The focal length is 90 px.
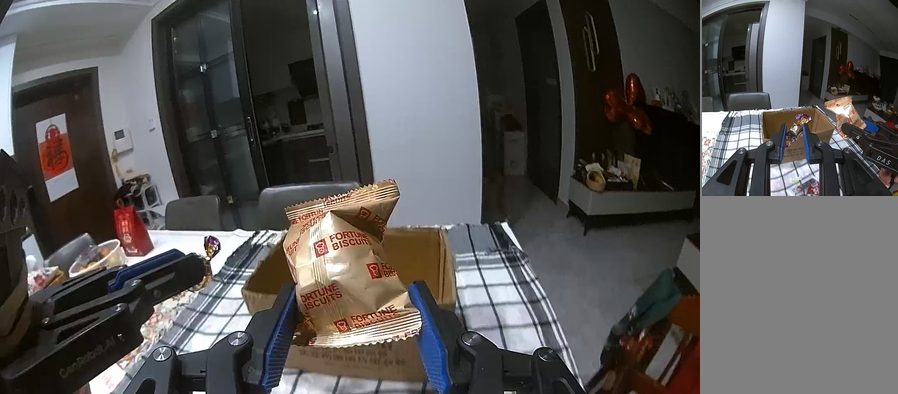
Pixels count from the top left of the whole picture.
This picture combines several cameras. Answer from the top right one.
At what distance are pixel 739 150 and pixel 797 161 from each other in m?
0.312

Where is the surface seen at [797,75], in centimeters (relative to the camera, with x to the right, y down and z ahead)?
(-4.1, -35.3, 142.5)

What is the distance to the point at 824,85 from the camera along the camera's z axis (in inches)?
106.70

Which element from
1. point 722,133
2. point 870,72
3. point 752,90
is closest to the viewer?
point 722,133

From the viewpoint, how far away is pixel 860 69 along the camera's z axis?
265.9cm

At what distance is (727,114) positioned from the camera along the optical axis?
507mm

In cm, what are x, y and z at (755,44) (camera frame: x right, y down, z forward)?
(-67.4, -84.0, 113.8)

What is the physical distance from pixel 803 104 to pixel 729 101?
4.980 ft

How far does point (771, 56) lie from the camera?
3.897 feet

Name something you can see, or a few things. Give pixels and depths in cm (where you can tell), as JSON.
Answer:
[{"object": "biscuit bag", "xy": [845, 111], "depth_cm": 14.2}, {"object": "checked cloth", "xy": [739, 128], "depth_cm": 41.7}, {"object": "open cardboard box", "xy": [825, 128]}]

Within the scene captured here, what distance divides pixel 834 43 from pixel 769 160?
110.83 inches

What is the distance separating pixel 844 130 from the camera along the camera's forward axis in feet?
0.434

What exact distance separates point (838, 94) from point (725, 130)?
7.945ft

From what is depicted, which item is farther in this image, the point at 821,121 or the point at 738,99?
the point at 738,99

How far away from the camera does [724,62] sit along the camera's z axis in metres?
2.520

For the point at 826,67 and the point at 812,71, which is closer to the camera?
the point at 826,67

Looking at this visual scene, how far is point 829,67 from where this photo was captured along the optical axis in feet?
7.869

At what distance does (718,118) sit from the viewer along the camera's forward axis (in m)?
0.445
